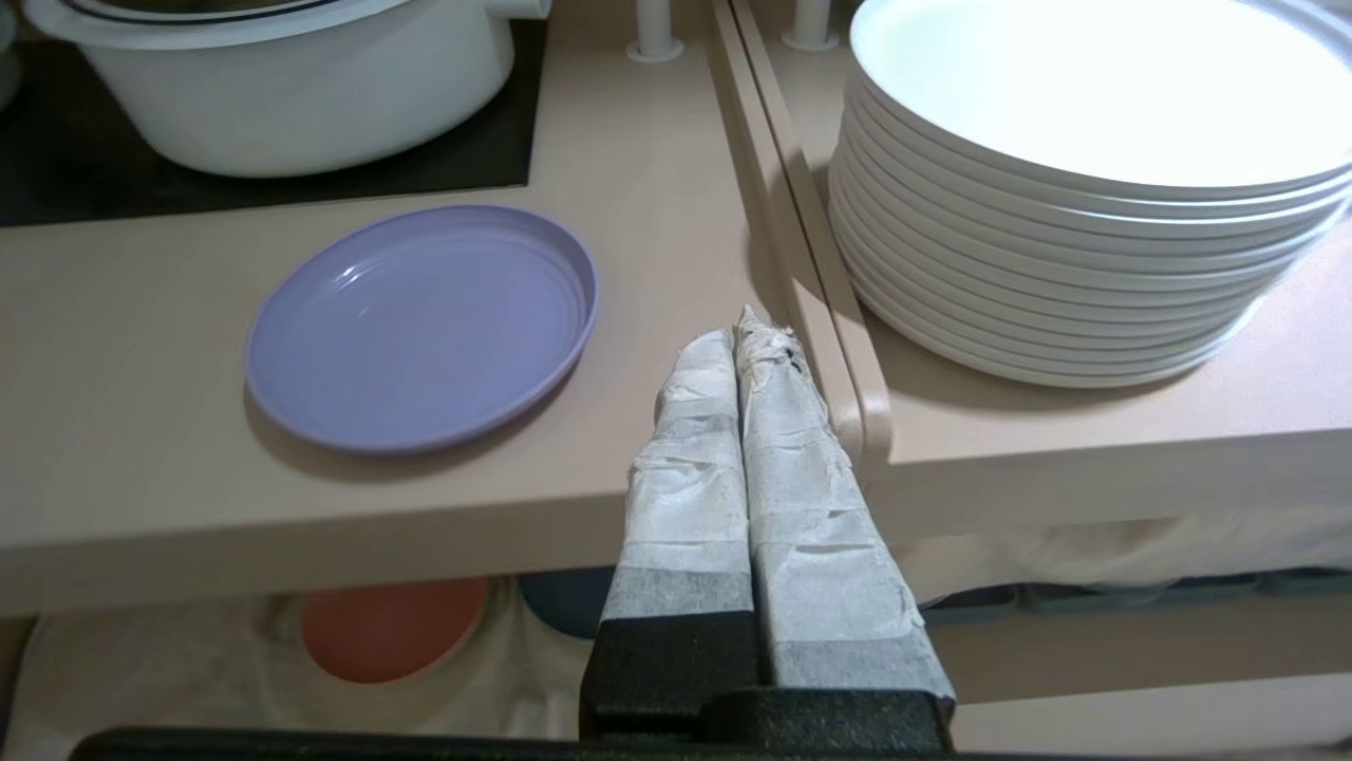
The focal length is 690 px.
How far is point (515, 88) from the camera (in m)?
0.58
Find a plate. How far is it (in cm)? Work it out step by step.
Position in the image: (419, 334)
Edge pixels: (246, 375), (598, 287)
Apparent size = sqrt((598 - 246)^2 + (375 - 287)^2) = 363 px
Real size ≈ 19.1 cm
Depth = focal length * real size / apparent size = 690 * 19.1 / 363 = 36.3 cm
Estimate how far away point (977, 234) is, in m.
0.29
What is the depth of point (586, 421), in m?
0.35
